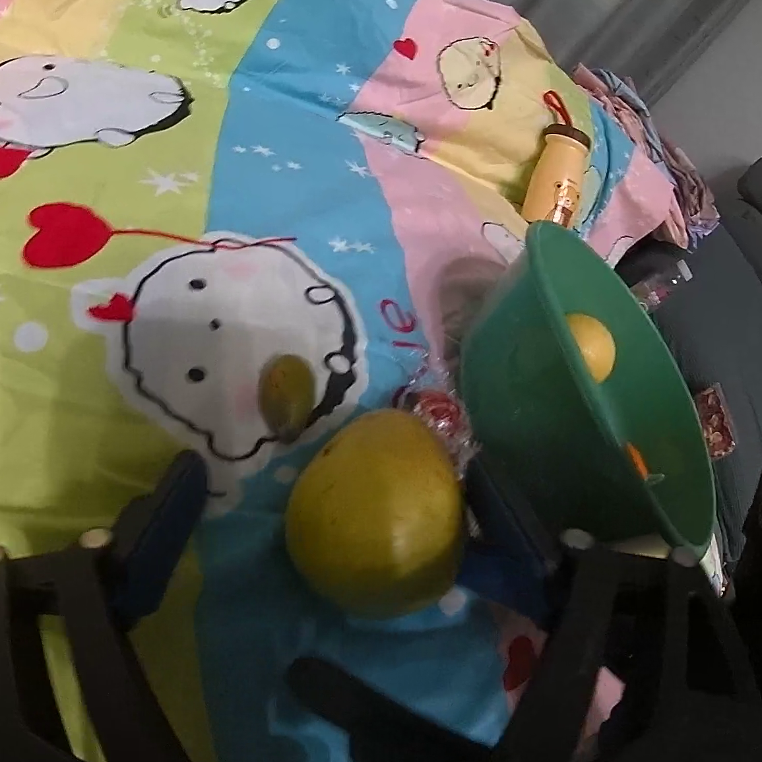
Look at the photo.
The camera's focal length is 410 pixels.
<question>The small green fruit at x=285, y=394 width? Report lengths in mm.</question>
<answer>About 21 mm</answer>
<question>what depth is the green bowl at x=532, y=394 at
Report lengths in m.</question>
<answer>About 0.142 m</answer>
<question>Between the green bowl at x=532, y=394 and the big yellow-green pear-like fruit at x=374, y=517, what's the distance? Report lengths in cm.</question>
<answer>About 8.5 cm</answer>
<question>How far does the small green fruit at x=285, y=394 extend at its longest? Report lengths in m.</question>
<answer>About 0.031 m</answer>
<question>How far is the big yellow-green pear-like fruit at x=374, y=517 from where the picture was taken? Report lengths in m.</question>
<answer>About 0.094 m</answer>
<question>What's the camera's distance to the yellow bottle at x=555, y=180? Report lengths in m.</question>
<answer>About 0.399 m</answer>
